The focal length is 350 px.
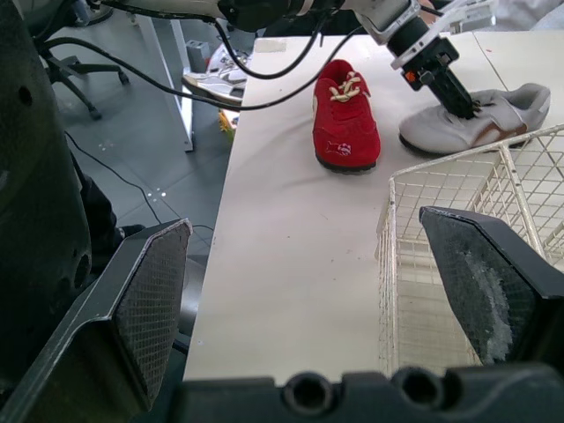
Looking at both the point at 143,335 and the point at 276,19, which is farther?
the point at 276,19

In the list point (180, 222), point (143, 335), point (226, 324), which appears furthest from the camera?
point (226, 324)

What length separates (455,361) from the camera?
0.881 ft

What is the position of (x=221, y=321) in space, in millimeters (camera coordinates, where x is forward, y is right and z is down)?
(304, -55, 96)

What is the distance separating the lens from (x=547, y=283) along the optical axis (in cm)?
6.0

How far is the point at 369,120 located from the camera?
39.9 cm

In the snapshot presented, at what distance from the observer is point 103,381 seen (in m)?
0.06

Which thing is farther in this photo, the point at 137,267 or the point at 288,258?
the point at 288,258

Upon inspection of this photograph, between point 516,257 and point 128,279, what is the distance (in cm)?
7.5

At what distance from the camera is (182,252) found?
0.318 feet

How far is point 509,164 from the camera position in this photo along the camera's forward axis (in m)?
0.21

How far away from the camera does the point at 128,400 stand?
6.7 cm

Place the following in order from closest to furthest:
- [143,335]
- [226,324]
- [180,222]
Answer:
[143,335] < [180,222] < [226,324]

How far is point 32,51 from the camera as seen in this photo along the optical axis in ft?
0.74

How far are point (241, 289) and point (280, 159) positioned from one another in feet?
0.58

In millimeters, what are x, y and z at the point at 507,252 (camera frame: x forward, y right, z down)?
(66, 43, 8)

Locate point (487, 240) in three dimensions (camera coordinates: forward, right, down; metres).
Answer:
(0.071, 0.042, 0.006)

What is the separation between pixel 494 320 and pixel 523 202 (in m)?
0.16

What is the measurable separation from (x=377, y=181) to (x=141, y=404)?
1.171ft

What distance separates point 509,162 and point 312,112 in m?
0.30

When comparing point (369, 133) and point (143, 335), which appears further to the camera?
point (369, 133)

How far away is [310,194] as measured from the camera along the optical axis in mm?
387

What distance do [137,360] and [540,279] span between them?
0.08m
